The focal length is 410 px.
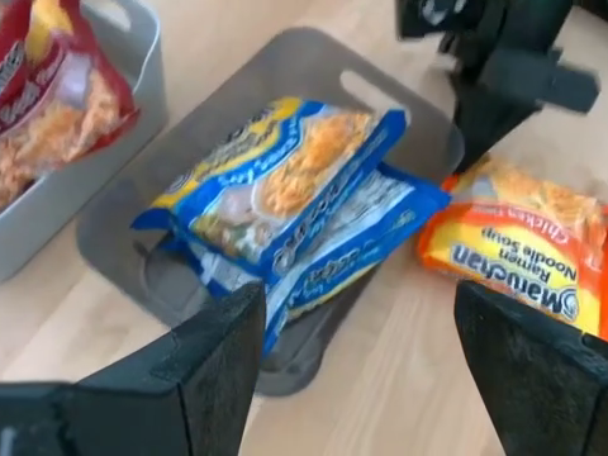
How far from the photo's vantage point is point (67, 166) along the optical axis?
239 mm

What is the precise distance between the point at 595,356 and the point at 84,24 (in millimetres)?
310

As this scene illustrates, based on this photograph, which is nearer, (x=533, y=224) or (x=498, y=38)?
(x=498, y=38)

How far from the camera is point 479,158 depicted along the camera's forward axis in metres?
0.314

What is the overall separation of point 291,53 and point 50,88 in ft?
0.472

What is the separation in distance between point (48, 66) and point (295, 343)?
8.67 inches

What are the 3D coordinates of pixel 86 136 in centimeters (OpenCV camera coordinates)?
(-11.7, -5.0, 22.8)

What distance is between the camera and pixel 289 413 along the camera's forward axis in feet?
0.833

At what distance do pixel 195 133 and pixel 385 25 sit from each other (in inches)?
9.36

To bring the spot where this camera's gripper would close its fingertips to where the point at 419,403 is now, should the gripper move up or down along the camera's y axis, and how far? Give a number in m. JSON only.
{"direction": "down", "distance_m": 0.095}

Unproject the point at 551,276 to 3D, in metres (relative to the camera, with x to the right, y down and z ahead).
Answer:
(0.172, 0.034, 0.273)

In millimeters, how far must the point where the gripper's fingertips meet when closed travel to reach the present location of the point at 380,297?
186

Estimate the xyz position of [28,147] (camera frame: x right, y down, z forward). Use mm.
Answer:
(-153, -45, 235)

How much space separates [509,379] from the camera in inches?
3.12

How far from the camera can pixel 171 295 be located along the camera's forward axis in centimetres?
27.1

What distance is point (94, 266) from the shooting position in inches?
7.72

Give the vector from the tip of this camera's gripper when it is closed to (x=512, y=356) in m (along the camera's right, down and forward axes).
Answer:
(0.025, 0.005, -0.030)

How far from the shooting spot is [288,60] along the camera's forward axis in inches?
10.80

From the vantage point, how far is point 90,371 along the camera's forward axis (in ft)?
0.822

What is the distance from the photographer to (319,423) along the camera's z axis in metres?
0.254

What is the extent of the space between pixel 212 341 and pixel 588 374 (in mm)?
60

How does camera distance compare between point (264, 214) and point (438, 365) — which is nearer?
point (264, 214)

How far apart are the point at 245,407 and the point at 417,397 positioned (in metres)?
0.211

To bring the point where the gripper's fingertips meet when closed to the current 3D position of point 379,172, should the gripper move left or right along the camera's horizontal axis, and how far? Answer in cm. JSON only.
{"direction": "right", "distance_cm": 3.0}

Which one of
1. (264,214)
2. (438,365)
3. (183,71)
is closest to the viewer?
(264,214)

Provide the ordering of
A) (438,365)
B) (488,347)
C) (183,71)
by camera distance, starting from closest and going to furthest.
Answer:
(488,347) → (438,365) → (183,71)
